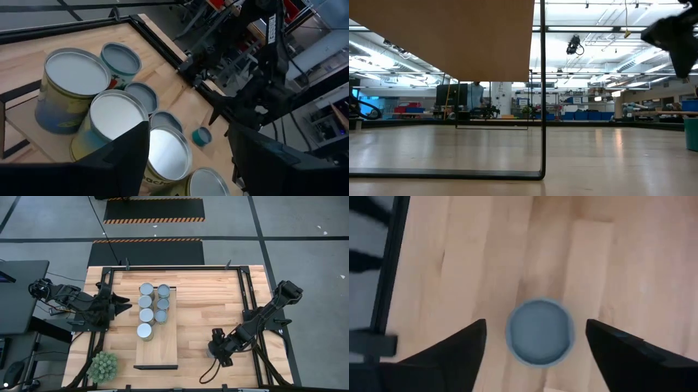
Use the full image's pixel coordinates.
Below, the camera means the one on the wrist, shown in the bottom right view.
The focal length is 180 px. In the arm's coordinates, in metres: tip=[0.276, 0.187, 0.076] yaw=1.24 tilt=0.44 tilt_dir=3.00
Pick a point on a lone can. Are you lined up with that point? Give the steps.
Lone can: at (539, 331)
Going straight down, the gripper lands at: (538, 320)
Offset right in the image ≈ 0.000 m
Offset up in the image ≈ -0.010 m
Image right, in the arm's axes = (cos(yaw), sin(yaw)) = (cos(1.24), sin(1.24)) = (0.325, 0.946)
Image up, in the arm's axes = (-sin(yaw), cos(yaw)) = (-0.946, 0.325)
Move = offset right × image right + offset up × image up = 0.000 × (0.325, 0.946) + (-0.010) × (-0.946, 0.325) = (0.009, -0.003) m
New position = tip + move = (0.276, 0.187) + (0.009, -0.003) = (0.285, 0.184) m
Length of the move = √(0.009² + (-0.003)²) = 0.009 m
Lined up (within 0.02 m)? 0.009 < 0.02, so yes
